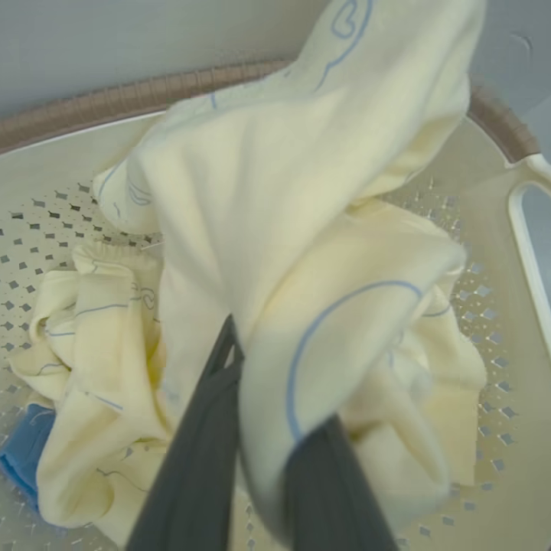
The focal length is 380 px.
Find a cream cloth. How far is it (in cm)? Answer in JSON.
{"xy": [92, 354], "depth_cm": 19.6}
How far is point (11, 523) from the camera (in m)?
0.193
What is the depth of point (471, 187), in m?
0.176
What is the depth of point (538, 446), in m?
0.161
